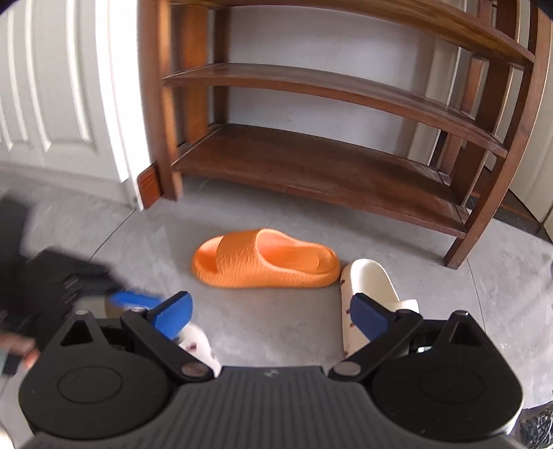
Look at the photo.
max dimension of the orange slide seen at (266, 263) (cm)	24.8
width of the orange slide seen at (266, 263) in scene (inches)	3.8
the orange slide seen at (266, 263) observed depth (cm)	38.1
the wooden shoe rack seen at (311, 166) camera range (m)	0.526
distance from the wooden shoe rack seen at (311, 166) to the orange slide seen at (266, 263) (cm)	25.2
